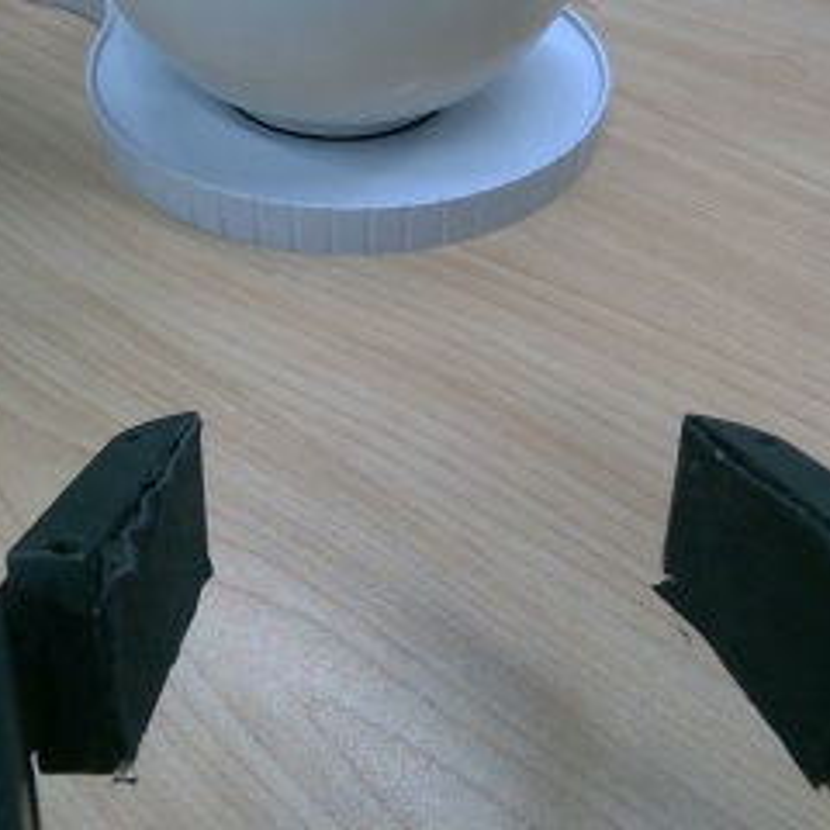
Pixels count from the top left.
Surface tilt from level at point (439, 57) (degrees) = 72
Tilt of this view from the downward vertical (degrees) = 37
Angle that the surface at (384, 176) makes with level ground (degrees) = 0
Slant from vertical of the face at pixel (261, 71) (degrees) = 24
